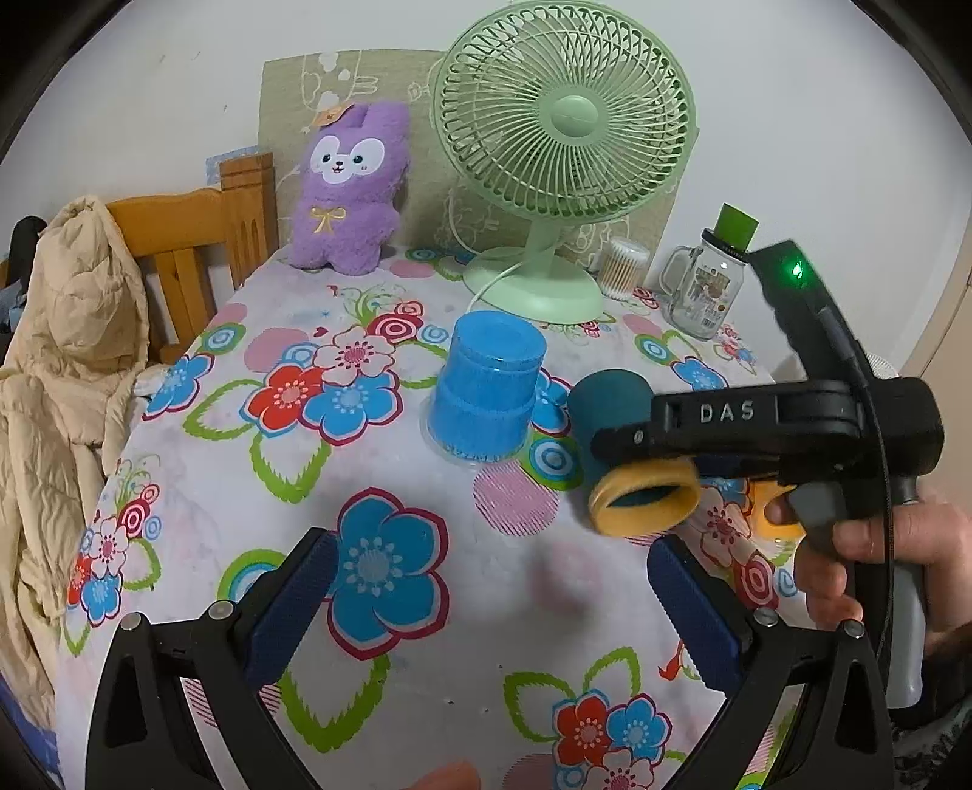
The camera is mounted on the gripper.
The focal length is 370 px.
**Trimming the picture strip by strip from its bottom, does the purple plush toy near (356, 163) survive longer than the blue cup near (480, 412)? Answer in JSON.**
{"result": "yes"}

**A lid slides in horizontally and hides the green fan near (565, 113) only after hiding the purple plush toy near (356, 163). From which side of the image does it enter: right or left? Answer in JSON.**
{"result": "left"}

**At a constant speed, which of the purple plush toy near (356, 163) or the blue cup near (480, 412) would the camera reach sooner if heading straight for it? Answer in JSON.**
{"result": "the blue cup"}

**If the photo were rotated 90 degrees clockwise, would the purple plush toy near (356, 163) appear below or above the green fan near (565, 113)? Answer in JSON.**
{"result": "above"}

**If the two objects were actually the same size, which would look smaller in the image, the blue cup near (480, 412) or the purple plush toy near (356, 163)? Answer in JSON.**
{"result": "the purple plush toy"}

